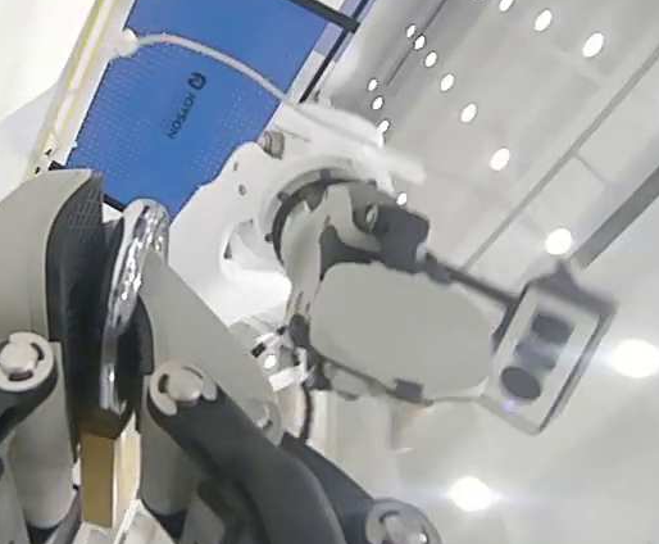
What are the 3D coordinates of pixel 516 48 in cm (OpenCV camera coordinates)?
(292.7, -360.9, 1102.2)

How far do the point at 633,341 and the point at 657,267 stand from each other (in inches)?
41.26

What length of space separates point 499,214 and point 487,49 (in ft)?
9.03

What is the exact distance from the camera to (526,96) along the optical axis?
35.950ft

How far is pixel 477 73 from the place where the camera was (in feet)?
37.16

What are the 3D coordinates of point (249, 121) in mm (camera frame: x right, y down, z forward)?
(-404, -806, 3313)

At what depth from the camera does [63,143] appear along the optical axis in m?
3.45

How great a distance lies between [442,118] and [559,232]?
8.719 ft

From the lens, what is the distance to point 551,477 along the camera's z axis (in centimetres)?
932.0

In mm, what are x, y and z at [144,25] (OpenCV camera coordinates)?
(-919, -1299, 3048)

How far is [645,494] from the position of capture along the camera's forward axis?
8819 mm

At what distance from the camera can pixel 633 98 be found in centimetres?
1023.9

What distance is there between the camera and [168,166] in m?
3.48

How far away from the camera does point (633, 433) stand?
910.2 cm

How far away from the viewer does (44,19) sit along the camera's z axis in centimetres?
48.3
